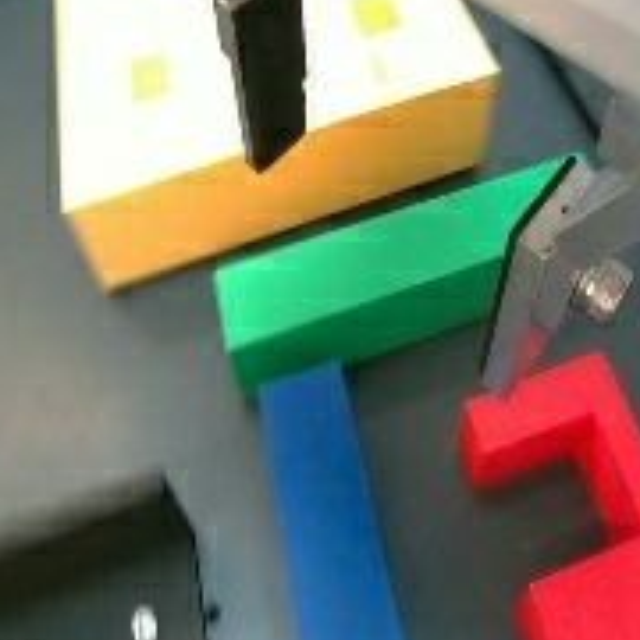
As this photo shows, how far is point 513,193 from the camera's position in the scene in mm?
284

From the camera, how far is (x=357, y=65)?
311 millimetres

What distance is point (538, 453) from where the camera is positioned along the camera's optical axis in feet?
0.809

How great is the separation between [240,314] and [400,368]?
0.278 feet

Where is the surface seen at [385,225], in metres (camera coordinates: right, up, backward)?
(0.033, 0.035, -0.280)

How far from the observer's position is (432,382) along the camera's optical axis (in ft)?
0.919

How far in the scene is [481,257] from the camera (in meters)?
0.267

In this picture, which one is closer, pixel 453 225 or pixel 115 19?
pixel 453 225

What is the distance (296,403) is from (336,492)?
0.035 meters

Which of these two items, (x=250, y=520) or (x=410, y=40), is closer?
(x=250, y=520)

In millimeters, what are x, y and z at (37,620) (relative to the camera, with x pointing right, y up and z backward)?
(-120, -96, -236)

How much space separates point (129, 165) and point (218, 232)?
5.3cm

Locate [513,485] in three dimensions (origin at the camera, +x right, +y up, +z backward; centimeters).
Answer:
(9.1, -5.8, -25.3)

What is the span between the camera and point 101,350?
304 millimetres

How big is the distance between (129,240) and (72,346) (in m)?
0.054

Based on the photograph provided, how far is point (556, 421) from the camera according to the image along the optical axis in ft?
0.766

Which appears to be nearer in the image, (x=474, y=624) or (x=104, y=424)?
(x=474, y=624)

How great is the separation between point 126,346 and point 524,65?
297mm

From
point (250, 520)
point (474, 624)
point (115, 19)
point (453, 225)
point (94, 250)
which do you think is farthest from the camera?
point (115, 19)

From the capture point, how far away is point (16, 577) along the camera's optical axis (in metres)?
0.223

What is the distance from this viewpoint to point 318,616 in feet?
0.653

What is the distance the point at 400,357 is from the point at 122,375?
0.478 feet

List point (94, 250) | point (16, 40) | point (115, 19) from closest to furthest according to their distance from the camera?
point (94, 250), point (115, 19), point (16, 40)
